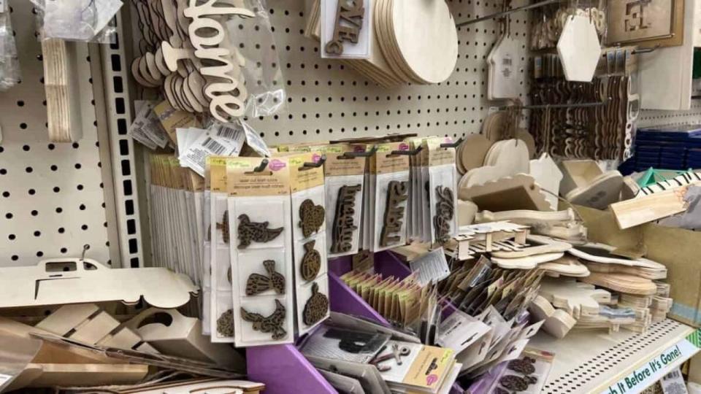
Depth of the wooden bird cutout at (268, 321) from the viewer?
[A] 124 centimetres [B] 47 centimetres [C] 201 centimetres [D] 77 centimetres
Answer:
D
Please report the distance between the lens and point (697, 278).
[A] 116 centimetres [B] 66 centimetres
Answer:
A
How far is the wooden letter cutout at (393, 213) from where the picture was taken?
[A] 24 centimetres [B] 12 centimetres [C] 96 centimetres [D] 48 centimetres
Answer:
C
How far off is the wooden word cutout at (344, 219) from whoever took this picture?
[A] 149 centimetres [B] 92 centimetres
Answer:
B
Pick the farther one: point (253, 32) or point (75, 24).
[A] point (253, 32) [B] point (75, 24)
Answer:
A
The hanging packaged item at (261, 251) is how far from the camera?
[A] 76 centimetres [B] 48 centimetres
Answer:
A
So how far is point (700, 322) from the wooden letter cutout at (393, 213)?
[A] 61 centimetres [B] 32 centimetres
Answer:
A
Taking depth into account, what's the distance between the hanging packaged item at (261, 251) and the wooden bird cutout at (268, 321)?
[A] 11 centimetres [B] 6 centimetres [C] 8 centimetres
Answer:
C
